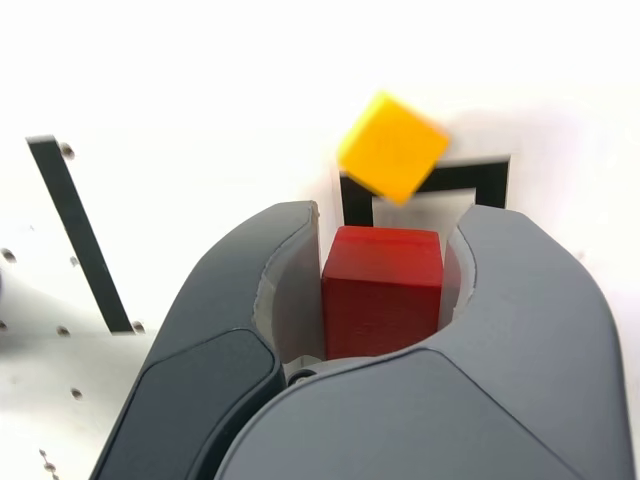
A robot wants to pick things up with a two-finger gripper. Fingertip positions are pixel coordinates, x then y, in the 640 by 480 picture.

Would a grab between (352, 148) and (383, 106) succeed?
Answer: No

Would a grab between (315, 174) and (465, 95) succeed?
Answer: Yes

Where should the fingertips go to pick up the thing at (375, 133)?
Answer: [[338, 108], [434, 171]]

